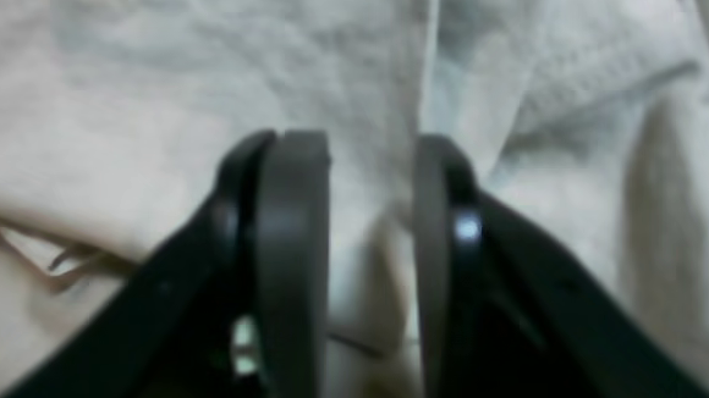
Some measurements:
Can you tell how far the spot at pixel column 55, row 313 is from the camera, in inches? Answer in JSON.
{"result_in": 7.2}
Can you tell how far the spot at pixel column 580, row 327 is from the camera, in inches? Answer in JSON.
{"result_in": 2.8}
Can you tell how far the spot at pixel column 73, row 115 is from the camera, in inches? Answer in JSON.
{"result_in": 6.2}
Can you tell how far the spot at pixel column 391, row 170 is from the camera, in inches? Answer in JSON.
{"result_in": 5.4}
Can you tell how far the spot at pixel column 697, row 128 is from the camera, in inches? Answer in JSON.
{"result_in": 4.9}
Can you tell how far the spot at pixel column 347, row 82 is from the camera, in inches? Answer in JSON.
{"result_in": 5.4}
